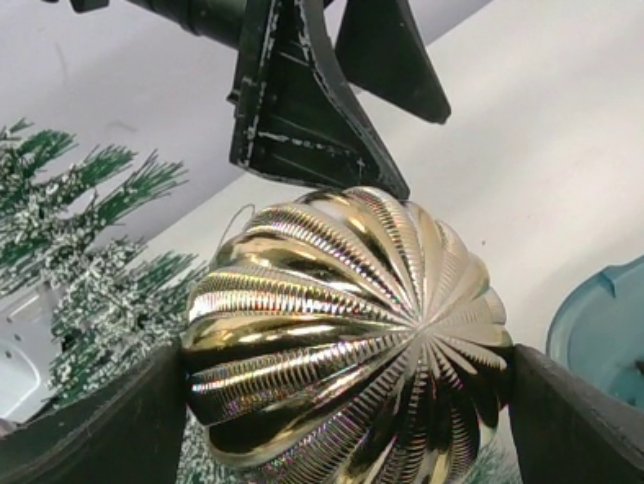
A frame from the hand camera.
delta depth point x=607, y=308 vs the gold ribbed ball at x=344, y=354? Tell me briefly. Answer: By about 0.34 metres.
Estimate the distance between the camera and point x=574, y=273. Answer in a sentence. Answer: The depth is 0.55 metres.
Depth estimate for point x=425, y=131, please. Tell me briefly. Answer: Estimated at 0.75 metres.
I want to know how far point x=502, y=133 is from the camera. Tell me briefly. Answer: Around 0.70 metres.
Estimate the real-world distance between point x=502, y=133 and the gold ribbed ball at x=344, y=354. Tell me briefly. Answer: Approximately 0.63 metres.
